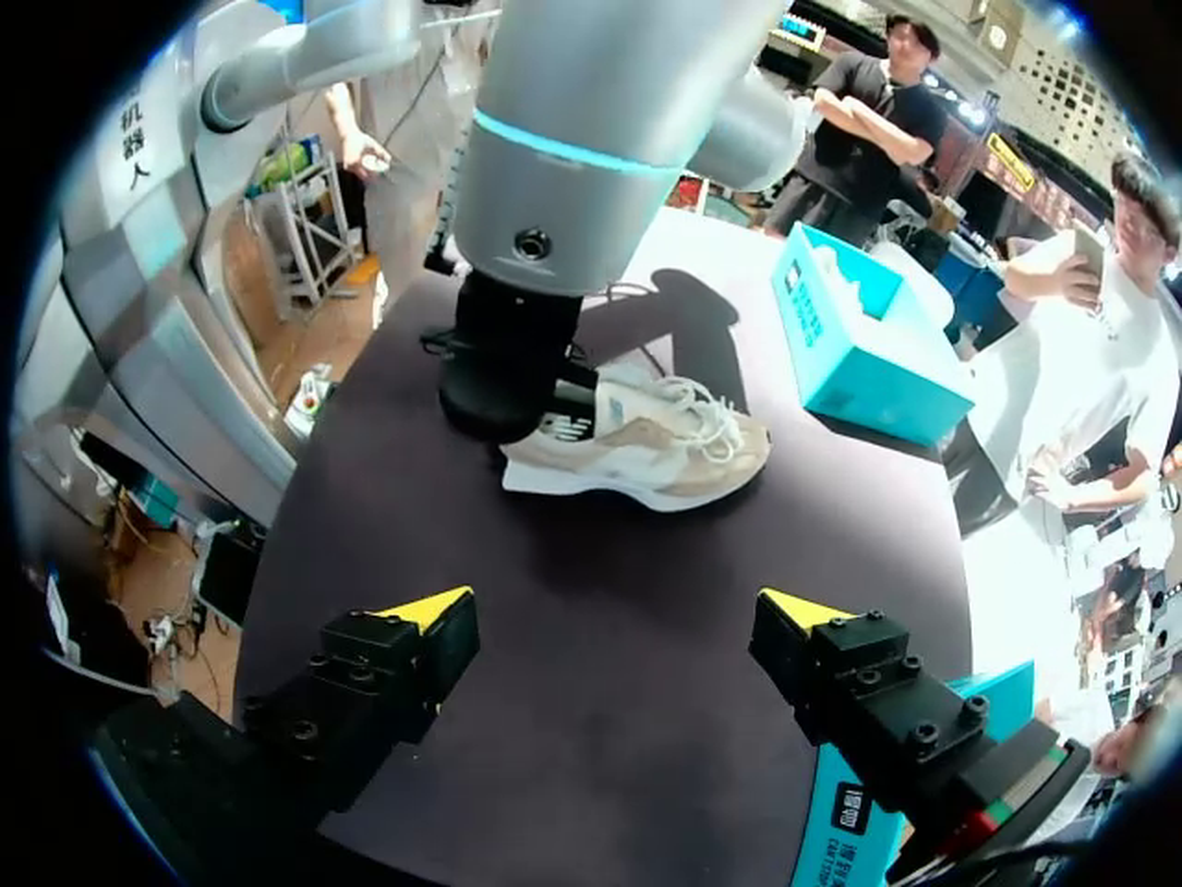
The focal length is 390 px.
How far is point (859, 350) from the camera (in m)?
0.407
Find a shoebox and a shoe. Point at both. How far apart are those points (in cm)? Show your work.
Shoebox: pixel (876, 368), depth ≈ 42.4 cm
Shoe: pixel (671, 448), depth ≈ 35.0 cm
Offset in the image plane ≈ 31.4 cm
Depth offset = 42.4 - 35.0 = 7.4 cm
Distance = sqrt(offset in the image plane^2 + depth offset^2) = sqrt(31.4^2 + 7.4^2) = 32.3 cm
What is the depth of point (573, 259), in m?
0.146
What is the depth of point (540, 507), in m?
0.388
